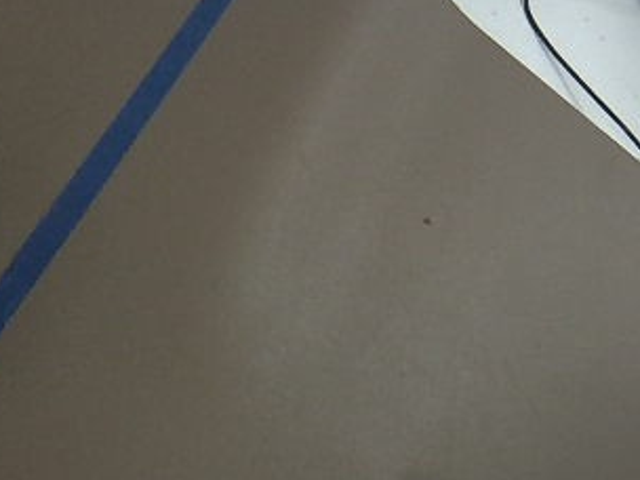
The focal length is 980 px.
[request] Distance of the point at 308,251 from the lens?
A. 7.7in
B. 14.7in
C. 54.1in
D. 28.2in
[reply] B.
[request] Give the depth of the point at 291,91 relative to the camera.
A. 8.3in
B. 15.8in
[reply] B.
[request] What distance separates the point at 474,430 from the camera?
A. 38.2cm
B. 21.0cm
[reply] A.
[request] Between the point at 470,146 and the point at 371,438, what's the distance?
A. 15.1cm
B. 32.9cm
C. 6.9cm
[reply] A.
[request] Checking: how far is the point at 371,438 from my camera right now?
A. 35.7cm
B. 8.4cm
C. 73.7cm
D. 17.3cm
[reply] A.
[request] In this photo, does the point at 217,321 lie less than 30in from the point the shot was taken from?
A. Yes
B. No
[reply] A.
